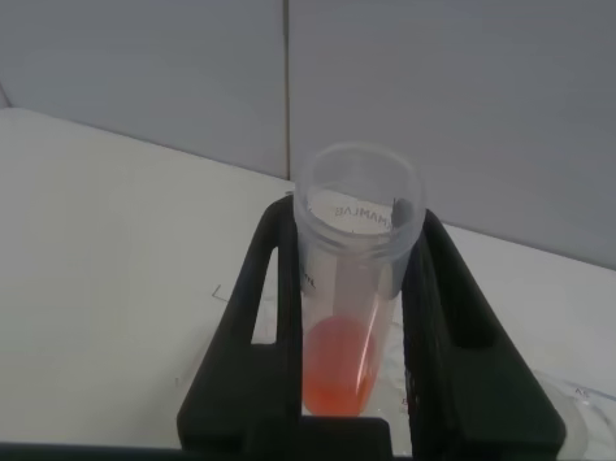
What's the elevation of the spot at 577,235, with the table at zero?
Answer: 2.1 cm
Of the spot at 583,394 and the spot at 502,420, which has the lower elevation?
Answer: The spot at 583,394
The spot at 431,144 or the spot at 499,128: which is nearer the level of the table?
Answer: The spot at 431,144
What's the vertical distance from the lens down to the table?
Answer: 25.3 cm
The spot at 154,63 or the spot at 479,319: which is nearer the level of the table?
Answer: The spot at 154,63
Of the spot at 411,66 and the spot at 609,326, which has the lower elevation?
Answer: The spot at 609,326
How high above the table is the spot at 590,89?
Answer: 13.9 cm
